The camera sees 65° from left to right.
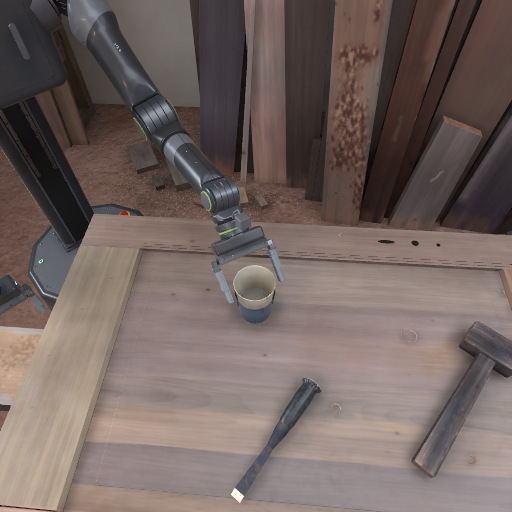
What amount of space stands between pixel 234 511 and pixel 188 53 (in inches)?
92.12

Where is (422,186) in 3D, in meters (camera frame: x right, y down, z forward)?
(0.773, -0.323, 1.851)

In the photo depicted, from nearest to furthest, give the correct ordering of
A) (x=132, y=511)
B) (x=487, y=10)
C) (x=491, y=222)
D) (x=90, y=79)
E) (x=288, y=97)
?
(x=132, y=511) → (x=487, y=10) → (x=288, y=97) → (x=491, y=222) → (x=90, y=79)

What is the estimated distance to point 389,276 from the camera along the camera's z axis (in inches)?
39.71

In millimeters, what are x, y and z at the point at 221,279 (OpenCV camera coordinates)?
(-72, 49, 838)

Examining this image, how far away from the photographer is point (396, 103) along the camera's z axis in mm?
1657

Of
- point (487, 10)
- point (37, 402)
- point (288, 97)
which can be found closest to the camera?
point (37, 402)

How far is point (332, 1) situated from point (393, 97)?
0.797m

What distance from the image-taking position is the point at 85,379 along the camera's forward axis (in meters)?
0.852

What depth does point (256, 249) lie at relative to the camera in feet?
2.761

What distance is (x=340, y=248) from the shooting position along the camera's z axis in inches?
41.26

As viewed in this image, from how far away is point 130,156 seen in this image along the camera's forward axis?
2343mm

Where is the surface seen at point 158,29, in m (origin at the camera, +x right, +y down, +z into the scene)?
(-0.548, -1.274, 2.243)

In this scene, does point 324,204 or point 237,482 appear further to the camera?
point 324,204

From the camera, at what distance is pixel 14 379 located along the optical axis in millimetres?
931

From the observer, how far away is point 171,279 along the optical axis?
3.310ft

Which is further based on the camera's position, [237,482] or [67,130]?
[67,130]

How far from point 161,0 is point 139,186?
989mm

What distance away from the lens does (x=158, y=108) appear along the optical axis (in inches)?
36.36

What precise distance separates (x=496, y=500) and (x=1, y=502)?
0.894 meters

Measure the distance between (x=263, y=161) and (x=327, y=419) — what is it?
1.538 meters

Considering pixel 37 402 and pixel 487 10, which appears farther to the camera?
pixel 487 10

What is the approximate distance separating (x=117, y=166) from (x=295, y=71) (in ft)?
3.809
